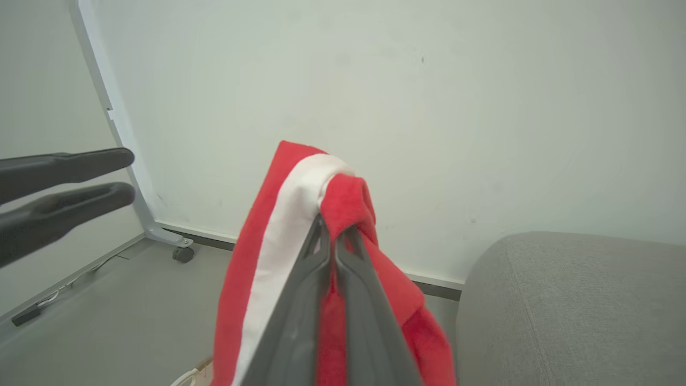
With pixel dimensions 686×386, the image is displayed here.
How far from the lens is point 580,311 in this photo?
28.0 cm

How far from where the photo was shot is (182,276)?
32.83 inches

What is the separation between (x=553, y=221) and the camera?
539 mm

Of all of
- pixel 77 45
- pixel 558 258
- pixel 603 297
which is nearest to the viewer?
pixel 603 297

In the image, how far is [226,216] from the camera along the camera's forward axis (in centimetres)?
86.5

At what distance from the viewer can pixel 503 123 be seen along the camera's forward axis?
49.0cm

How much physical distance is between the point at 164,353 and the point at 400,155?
742 mm

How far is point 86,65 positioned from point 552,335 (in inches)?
47.26

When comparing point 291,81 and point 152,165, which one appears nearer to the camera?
point 291,81

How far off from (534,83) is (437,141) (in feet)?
0.621

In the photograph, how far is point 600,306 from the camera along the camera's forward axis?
0.277m

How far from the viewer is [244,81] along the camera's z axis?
0.624 metres

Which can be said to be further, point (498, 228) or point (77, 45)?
point (77, 45)

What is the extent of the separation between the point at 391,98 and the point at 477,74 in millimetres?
162

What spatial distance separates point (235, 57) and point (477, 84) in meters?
0.540

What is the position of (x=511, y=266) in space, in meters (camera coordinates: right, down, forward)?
(0.250, 0.078, 0.382)

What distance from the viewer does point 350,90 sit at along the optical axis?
0.555 m

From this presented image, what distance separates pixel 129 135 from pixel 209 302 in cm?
61.1

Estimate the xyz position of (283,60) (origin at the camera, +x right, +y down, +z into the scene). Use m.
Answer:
(-0.135, -0.343, 0.570)

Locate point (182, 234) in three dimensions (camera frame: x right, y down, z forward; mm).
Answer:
(-605, 77, 956)

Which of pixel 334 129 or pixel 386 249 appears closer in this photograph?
pixel 334 129

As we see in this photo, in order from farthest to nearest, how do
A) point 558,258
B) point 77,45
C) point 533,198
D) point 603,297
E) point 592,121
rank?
1. point 77,45
2. point 533,198
3. point 592,121
4. point 558,258
5. point 603,297

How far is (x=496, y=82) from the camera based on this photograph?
1.517ft
